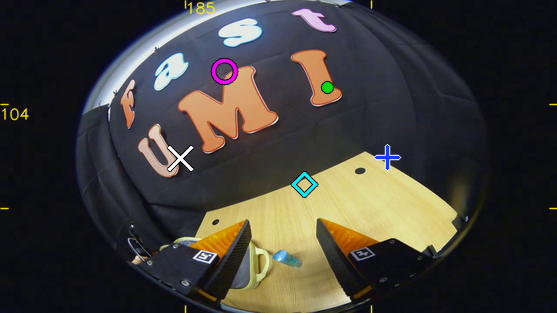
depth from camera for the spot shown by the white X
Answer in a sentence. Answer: I'd estimate 51.7 centimetres.
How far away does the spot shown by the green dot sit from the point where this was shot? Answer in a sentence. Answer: The depth is 46.8 centimetres.
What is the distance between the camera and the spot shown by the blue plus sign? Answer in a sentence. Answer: The spot shown by the blue plus sign sits about 65.3 centimetres away.
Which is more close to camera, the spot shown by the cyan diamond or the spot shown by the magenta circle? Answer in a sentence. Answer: The spot shown by the magenta circle is in front.
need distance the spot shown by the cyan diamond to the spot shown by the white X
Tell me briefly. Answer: Around 59.9 centimetres.
